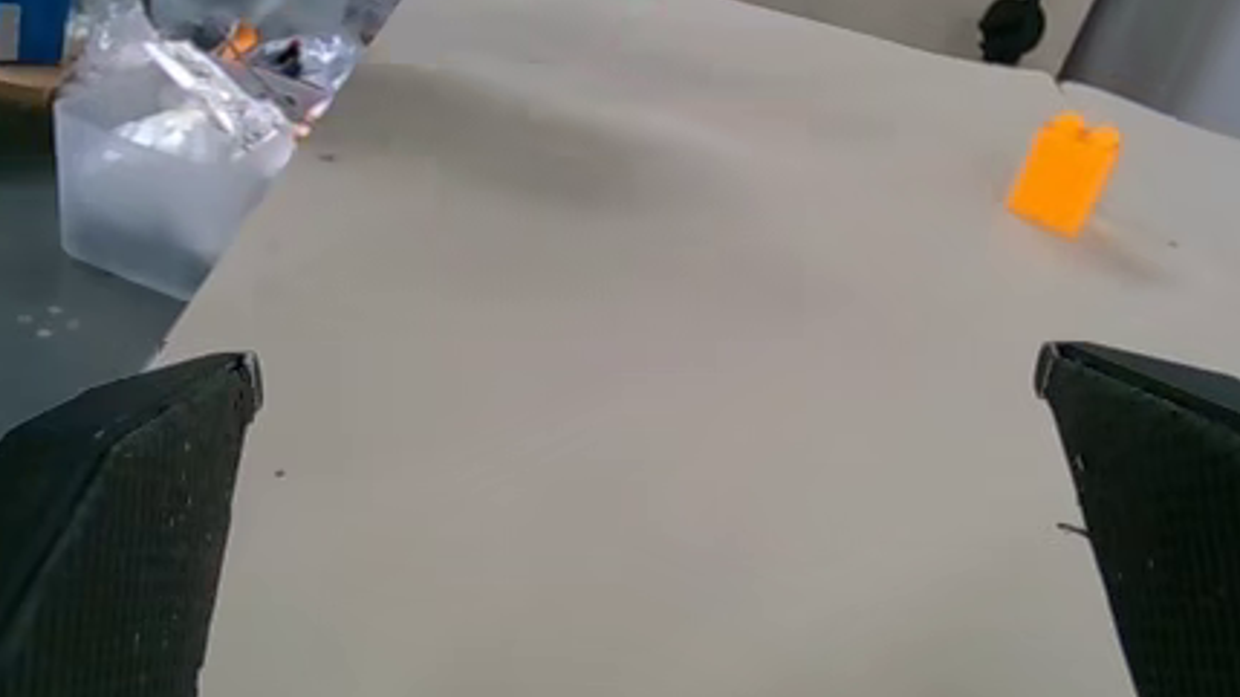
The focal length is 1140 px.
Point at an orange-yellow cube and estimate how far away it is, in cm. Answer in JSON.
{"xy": [1068, 172], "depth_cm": 48.1}
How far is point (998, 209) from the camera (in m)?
0.493
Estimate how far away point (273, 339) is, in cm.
26.9
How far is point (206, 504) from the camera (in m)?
0.090
